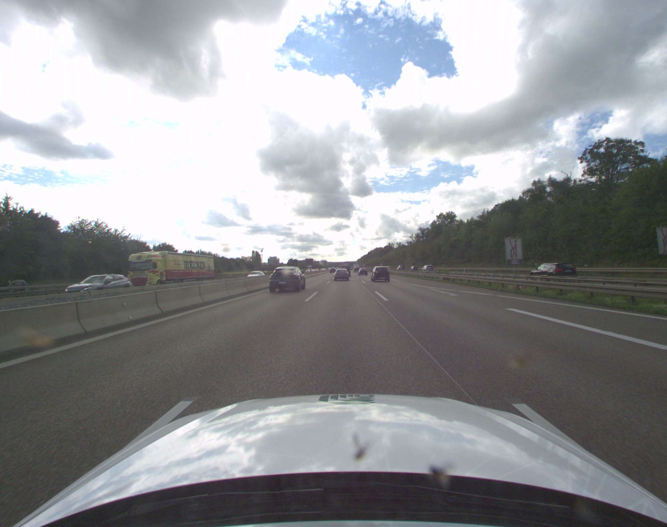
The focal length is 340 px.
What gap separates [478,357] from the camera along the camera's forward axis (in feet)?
18.0

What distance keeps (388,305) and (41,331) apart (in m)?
10.3

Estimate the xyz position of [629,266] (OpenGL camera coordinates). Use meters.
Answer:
(26.54, -0.28, -29.80)

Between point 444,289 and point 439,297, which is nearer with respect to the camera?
point 439,297

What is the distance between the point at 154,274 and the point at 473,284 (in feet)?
101

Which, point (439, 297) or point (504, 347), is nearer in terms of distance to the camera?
point (504, 347)

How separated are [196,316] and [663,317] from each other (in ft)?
45.9

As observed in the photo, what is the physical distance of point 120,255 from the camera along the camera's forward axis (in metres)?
75.0

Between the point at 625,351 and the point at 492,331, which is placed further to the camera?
the point at 492,331

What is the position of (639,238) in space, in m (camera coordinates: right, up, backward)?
(27.33, 2.14, -29.64)

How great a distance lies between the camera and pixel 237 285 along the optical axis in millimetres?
20680

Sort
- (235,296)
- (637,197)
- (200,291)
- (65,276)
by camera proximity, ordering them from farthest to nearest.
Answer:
(65,276) → (637,197) → (235,296) → (200,291)

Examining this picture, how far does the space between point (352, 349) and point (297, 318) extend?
4282 millimetres

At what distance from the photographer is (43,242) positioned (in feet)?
189

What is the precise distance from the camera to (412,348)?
20.4ft

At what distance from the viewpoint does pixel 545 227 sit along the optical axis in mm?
46841

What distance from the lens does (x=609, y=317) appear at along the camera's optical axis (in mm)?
9375

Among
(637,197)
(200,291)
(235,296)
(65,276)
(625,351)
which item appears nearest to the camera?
(625,351)

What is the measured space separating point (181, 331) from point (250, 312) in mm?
3563

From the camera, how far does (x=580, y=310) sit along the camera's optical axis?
1097 centimetres

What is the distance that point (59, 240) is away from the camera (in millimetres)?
59749

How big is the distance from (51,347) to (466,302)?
1315 cm

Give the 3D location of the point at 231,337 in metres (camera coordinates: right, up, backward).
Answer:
(-2.30, -1.63, -7.70)
